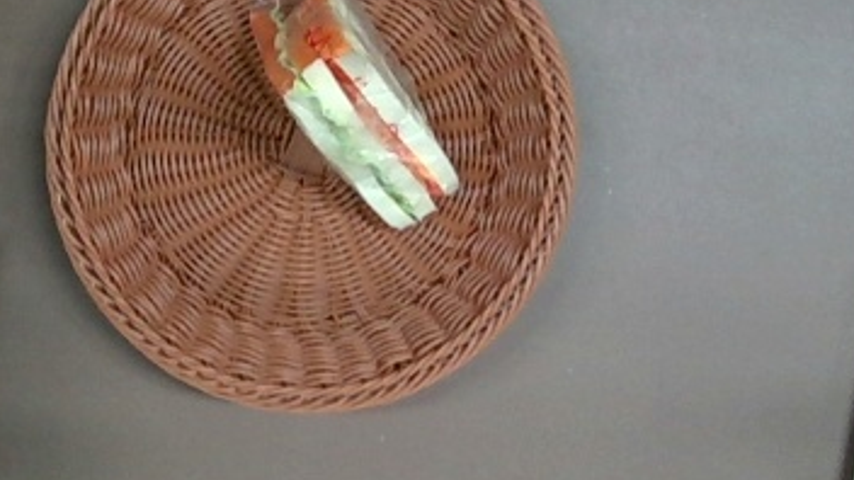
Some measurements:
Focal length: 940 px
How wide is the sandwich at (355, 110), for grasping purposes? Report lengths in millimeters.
roughly 54 millimeters
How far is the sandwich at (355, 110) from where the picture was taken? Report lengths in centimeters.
roughly 46.2 centimeters
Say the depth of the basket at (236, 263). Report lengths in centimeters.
roughly 56.1 centimeters
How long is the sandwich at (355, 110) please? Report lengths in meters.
roughly 0.140 meters
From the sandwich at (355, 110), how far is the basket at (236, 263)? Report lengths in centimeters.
roughly 14.2 centimeters
